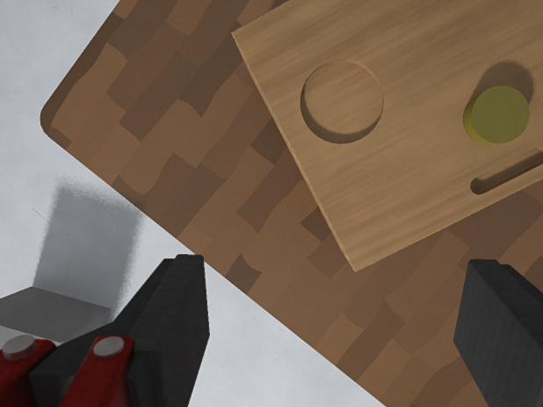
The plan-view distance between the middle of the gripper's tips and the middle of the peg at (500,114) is 0.106 m.
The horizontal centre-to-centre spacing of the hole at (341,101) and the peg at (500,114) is 0.074 m.
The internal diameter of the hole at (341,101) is 0.042 m.
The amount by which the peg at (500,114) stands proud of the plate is 0.010 m.
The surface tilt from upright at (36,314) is 0 deg.
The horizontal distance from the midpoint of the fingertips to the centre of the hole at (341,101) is 0.072 m.
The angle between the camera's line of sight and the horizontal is 85 deg.
